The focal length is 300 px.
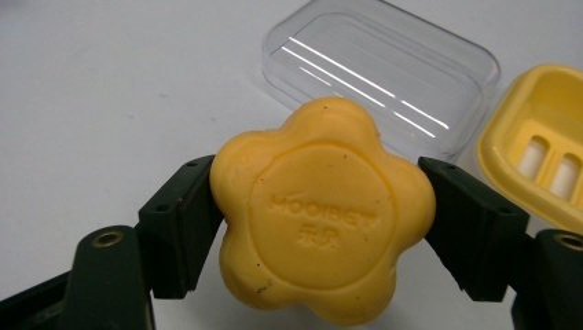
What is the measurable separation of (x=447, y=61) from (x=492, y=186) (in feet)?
0.385

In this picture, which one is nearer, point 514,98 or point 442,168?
point 442,168

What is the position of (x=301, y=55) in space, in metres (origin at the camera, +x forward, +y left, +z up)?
(0.203, -0.007, 0.074)

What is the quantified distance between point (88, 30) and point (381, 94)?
0.204 metres

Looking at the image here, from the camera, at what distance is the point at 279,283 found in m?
0.071

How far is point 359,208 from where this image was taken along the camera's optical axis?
0.223 feet

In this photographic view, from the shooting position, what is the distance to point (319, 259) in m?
0.070

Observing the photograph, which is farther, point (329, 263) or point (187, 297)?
point (187, 297)

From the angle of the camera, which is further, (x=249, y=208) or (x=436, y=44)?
(x=436, y=44)

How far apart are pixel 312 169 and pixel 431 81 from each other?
16.5 centimetres

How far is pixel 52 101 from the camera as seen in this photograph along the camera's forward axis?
6.80 inches

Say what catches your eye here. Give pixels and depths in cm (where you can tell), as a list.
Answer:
- clear plastic lid (384,73)
- yellow slotted soap tray (543,140): 16.6 cm
- yellow flower-shaped soap bar (321,209): 6.8 cm

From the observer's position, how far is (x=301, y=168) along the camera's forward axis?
0.068 m

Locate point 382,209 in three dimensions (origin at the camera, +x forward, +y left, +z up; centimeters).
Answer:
(6.8, -2.1, -1.0)

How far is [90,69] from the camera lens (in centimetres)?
18.7

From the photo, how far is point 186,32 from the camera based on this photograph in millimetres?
209

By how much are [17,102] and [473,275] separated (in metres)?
0.233

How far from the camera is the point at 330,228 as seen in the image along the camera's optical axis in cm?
6.9
